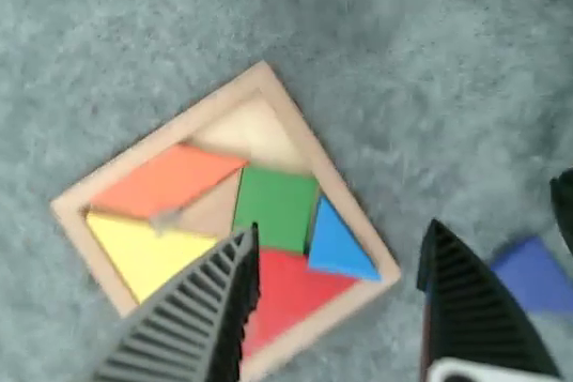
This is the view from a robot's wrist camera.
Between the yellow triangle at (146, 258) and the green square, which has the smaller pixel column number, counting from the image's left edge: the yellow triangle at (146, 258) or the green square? the yellow triangle
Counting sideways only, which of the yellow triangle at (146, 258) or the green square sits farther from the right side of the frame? the yellow triangle
